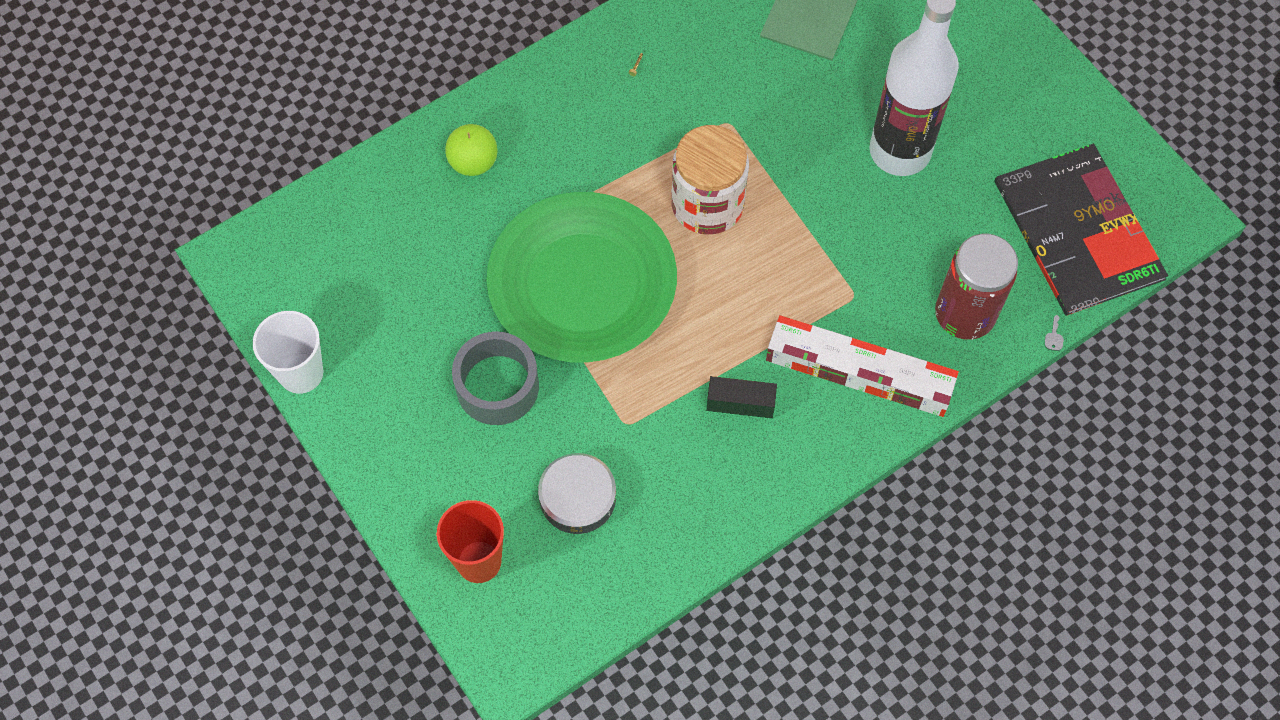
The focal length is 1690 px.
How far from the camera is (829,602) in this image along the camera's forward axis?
2.716m

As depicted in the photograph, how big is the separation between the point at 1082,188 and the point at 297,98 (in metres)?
1.605

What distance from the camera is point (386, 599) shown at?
2718 mm

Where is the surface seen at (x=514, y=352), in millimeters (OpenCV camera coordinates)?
(-143, -9, 1919)

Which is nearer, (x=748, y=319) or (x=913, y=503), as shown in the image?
(x=748, y=319)

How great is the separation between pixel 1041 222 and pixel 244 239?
3.105 ft

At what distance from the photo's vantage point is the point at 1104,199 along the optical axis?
6.605 ft

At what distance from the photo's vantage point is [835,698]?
2.654 metres

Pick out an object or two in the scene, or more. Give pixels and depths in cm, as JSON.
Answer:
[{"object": "cup", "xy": [472, 539], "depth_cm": 184.1}]

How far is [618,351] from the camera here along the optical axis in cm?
192.2

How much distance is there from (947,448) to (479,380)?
1138 millimetres

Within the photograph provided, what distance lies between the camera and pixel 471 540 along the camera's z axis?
1843 millimetres

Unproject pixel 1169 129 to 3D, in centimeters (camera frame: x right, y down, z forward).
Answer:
(96.4, -41.9, 306.9)

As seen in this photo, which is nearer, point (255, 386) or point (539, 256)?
point (539, 256)

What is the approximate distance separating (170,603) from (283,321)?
1009 millimetres

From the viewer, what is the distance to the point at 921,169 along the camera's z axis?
2039 millimetres

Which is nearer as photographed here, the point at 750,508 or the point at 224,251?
the point at 750,508

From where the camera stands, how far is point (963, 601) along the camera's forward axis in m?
2.717
